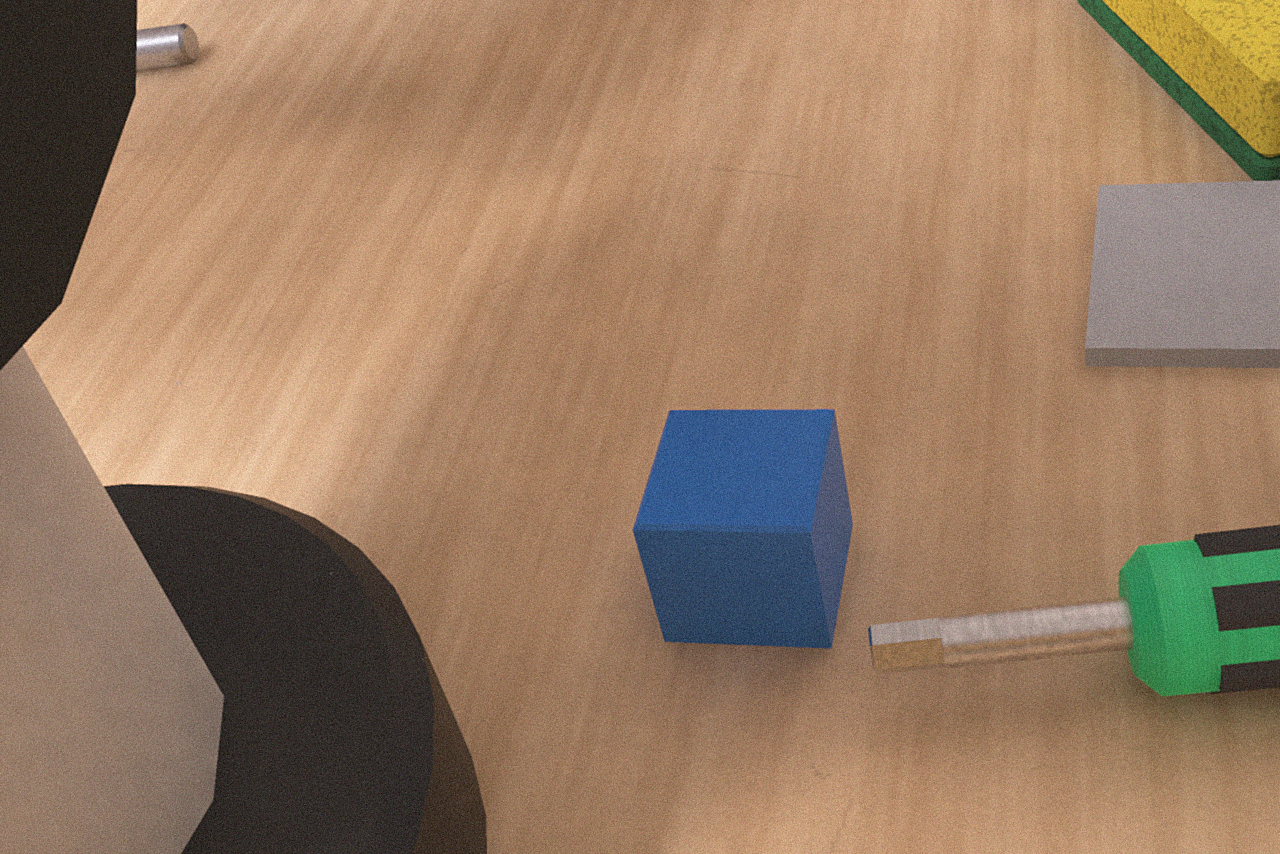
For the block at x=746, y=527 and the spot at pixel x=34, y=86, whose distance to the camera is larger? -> the block at x=746, y=527
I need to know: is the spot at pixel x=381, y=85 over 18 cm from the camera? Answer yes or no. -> yes
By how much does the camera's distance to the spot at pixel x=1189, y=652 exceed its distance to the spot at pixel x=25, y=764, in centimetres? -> about 4.3 cm
